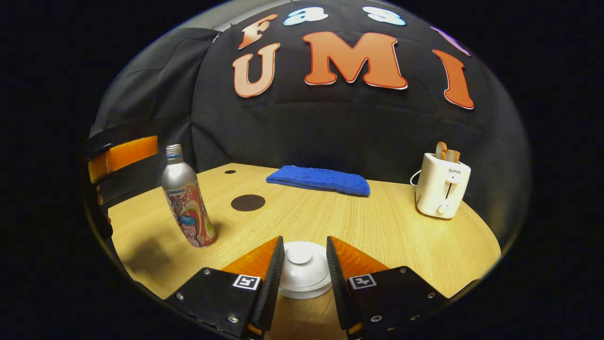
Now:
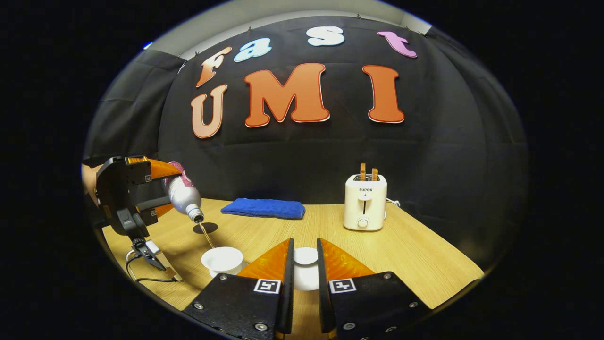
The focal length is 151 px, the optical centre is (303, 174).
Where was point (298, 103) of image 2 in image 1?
[372, 67]
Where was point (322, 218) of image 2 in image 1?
[390, 198]
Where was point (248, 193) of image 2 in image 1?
[299, 160]
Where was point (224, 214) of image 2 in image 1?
[270, 184]
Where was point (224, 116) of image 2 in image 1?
[276, 73]
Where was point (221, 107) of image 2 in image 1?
[272, 64]
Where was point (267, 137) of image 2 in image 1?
[332, 97]
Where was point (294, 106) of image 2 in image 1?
[367, 69]
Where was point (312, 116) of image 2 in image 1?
[388, 82]
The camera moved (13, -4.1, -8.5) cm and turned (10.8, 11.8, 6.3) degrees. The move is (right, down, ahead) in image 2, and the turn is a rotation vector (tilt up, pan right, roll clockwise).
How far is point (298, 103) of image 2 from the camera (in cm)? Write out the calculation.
In image 1: (372, 67)
Lens distortion: too large to triangulate
Depth by eye: about 55.6 cm
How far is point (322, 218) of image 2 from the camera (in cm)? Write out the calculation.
In image 1: (390, 198)
Lens distortion: too large to triangulate
Depth by eye: about 53.2 cm
